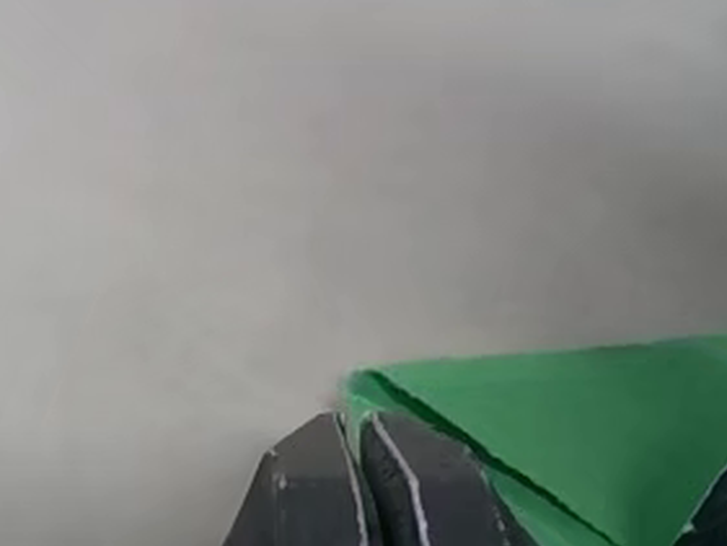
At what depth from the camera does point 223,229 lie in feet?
0.496

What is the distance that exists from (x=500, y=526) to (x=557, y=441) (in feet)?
0.149

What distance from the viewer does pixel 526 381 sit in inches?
5.01

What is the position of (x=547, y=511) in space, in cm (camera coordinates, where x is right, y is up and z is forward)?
(1.9, -2.5, 10.5)

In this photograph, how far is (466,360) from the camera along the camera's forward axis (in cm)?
13.3

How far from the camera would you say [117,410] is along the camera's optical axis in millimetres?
129

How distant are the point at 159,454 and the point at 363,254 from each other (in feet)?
0.141

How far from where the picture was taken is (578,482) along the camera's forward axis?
110 millimetres

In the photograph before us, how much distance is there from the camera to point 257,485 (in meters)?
0.074

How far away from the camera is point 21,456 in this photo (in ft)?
0.405

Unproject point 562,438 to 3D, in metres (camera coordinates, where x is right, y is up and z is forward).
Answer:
(0.022, -0.019, 0.116)

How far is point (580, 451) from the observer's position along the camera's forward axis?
0.114 meters

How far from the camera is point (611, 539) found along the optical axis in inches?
4.15

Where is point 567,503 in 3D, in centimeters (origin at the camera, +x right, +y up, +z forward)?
(2.1, -2.4, 10.7)
